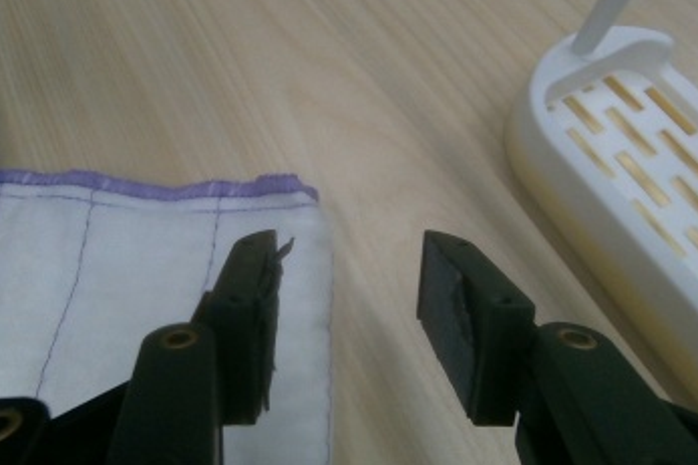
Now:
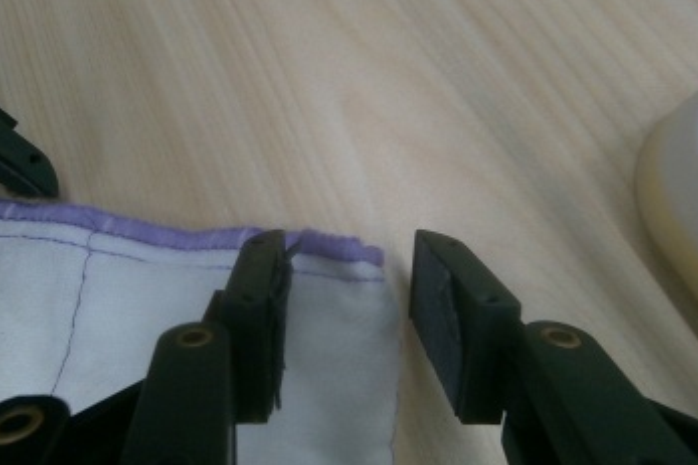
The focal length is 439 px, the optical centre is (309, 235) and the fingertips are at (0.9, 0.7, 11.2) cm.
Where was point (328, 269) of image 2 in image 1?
[276, 202]
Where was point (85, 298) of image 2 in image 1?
[89, 239]
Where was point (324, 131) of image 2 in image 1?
[273, 112]
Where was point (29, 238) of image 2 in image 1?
[42, 197]
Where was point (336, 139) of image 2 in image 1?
[282, 118]
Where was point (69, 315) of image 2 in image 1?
[76, 252]
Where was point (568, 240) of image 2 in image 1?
[456, 180]
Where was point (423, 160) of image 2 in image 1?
[349, 130]
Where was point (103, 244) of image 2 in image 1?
[103, 198]
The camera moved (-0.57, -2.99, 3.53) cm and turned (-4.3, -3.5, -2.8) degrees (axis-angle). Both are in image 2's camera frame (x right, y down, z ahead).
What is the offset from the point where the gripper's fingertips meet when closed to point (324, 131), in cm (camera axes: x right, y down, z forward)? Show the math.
Same point in image 1: (273, 112)
Lens distortion: small
With the camera's turn undone = (273, 112) rotated by (4.3, 3.5, 2.8) degrees = (306, 75)
Parallax in y = 75 - 131 = -56 px
Pixels from centre = 75 - 235 = -160 px
Depth = (focal length × move down - pixels from centre × move ahead) / parallax = (439 × (-2.99) - (-160) × 3.53) / (-56) = (-1312.61 - (-564.8)) / (-56) = -747.81 / (-56) = 13.4 cm
Right of the camera = (x - centre x) × depth / focal length = (324 - 309) × 13.4 / 439 = 0.5 cm
Down from the camera = (y - centre y) × depth / focal length = (131 - 235) × 13.4 / 439 = -3.2 cm
Offset = (right, down, depth) - fingertips = (0.5, -3.2, 13.4) - (0.9, 0.7, 11.2) = (-0.4, -3.9, 2.2) cm
If I closed now, would that point be between the fingertips? no
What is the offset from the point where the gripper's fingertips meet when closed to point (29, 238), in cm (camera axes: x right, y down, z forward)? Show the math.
Same point in image 1: (42, 197)
Lens distortion: small
With the camera's turn undone = (42, 197) rotated by (4.3, 3.5, 2.8) degrees = (78, 153)
Parallax in y = 153 - 238 = -85 px
Pixels from centre = 153 - 235 = -82 px
Depth = (focal length × move down - pixels from centre × move ahead) / parallax = (439 × (-2.99) - (-82) × 3.53) / (-85) = (-1312.61 - (-289.46)) / (-85) = -1023.15 / (-85) = 12.0 cm
Right of the camera = (x - centre x) × depth / focal length = (29 - 309) × 12.0 / 439 = -7.7 cm
Down from the camera = (y - centre y) × depth / focal length = (238 - 235) × 12.0 / 439 = 0.1 cm
Offset = (right, down, depth) - fingertips = (-7.7, 0.1, 12.0) - (0.9, 0.7, 11.2) = (-8.6, -0.6, 0.8) cm
If I closed now, would that point be between the fingertips? no
